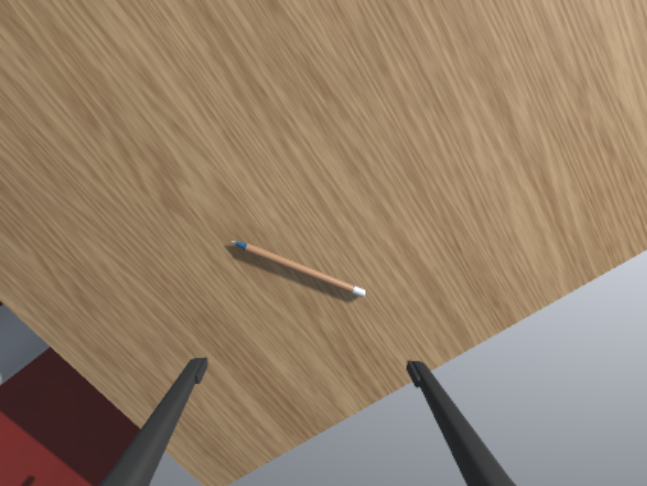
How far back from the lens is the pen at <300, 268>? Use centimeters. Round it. about 29 cm
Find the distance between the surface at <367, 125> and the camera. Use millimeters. about 271 mm
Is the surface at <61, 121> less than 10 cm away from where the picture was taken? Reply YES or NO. NO
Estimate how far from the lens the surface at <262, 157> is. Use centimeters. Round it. about 27 cm
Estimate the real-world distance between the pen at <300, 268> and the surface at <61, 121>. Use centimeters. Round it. about 23 cm
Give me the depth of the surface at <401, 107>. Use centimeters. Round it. about 27 cm
